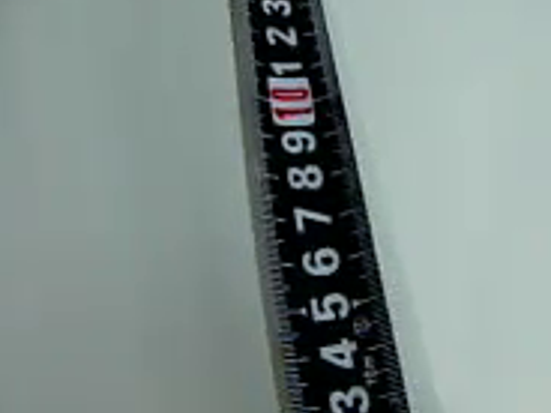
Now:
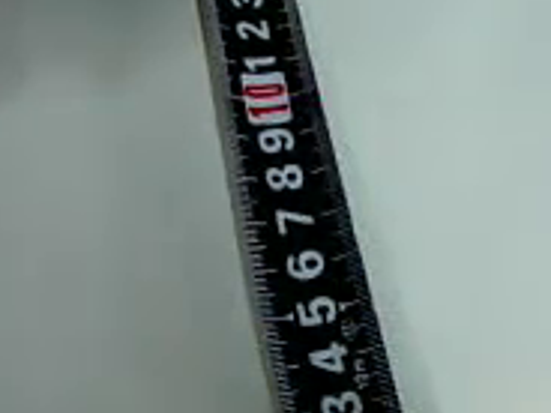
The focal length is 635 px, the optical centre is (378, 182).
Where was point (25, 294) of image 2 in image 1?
[41, 147]
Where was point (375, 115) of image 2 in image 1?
[367, 3]
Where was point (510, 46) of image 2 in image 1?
out of view
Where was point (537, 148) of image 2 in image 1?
[506, 33]
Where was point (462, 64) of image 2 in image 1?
out of view
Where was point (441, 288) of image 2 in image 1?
[418, 139]
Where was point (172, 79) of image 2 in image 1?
out of view
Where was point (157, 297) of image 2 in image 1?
[162, 144]
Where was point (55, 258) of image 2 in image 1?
[73, 115]
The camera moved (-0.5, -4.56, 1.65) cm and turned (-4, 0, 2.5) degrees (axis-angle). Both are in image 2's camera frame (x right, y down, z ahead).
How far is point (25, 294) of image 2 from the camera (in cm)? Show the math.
In image 1: (41, 147)
Lens distortion: too large to triangulate
Depth by eye ≈ 14.3 cm
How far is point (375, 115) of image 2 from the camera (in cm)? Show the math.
In image 1: (367, 3)
Lens distortion: too large to triangulate
Depth by eye ≈ 15.2 cm
